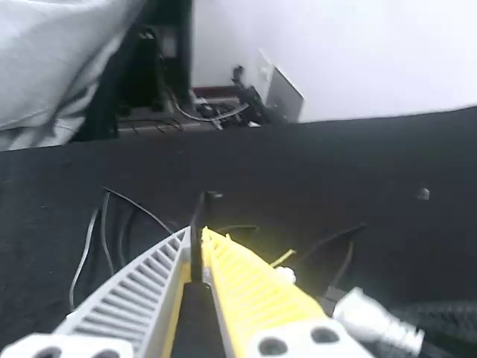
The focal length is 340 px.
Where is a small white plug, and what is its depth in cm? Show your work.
Location: (365, 318)
Edges: (369, 341), (388, 312)
Size in pixels = √((388 − 369)² + (341 − 312)²) = 35 px
Physical size ≈ 1.8 cm
Depth = focal length × physical size / size in pixels = 340 × 1.8 / 35 = 17.5 cm
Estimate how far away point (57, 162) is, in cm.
39.8
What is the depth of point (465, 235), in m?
0.39
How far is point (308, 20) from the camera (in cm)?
107.3
